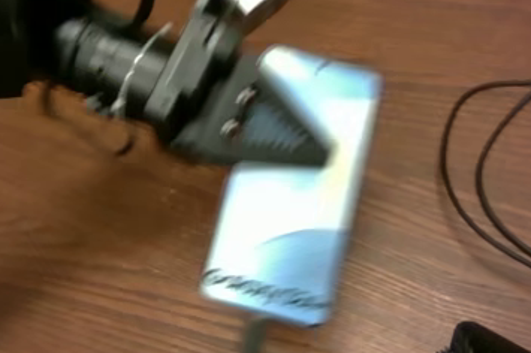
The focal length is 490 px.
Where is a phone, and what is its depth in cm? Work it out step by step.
Position in the image: (283, 229)
Opposite edges: (261, 314), (328, 60)
Size in pixels = √((328 − 261)² + (314 − 60)²) = 263 px
Real size ≈ 16.0 cm
Depth = focal length × real size ÷ size in pixels = 490 × 16.0 ÷ 263 = 29.8 cm
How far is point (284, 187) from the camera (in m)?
0.29
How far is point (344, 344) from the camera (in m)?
0.38
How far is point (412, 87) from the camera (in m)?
0.47
